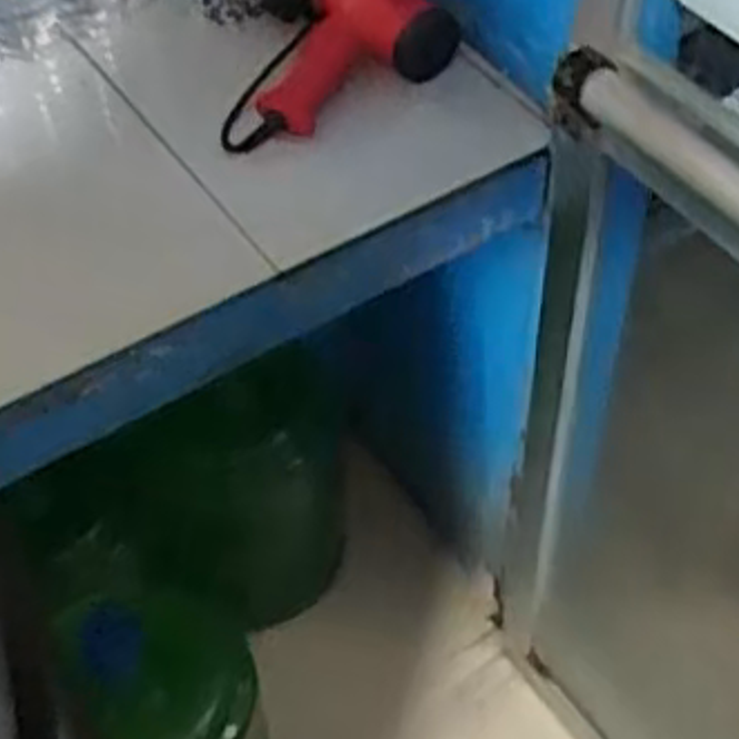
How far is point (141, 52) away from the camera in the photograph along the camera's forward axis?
4.034 ft

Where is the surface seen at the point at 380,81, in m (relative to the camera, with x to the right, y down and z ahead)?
(0.010, -0.258, 1.136)

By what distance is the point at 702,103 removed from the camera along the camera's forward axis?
891 mm

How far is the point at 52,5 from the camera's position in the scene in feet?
3.81

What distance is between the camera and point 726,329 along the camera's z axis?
2022 mm

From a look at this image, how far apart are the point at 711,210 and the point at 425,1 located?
40.3 cm

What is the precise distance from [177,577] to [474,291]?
502mm

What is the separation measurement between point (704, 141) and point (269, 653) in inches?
42.03

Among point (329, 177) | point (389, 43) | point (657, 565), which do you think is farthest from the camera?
point (657, 565)

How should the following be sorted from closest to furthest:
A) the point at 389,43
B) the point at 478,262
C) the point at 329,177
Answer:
the point at 329,177
the point at 389,43
the point at 478,262

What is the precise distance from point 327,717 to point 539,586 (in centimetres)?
32.4

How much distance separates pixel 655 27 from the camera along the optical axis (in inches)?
38.57

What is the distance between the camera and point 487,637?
5.524 feet

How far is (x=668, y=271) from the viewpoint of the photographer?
6.886 feet

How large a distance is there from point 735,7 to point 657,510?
1191 millimetres

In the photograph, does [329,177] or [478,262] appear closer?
[329,177]

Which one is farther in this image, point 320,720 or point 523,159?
point 320,720

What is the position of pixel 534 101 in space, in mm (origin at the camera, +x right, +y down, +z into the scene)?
(148, -240, 1132)

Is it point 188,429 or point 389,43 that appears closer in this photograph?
point 389,43

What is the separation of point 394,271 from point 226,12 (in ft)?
1.06

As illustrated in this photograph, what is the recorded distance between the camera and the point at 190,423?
1.52 meters

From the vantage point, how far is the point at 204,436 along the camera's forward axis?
5.005ft

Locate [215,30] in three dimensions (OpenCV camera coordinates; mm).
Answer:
(-144, -320, 1202)
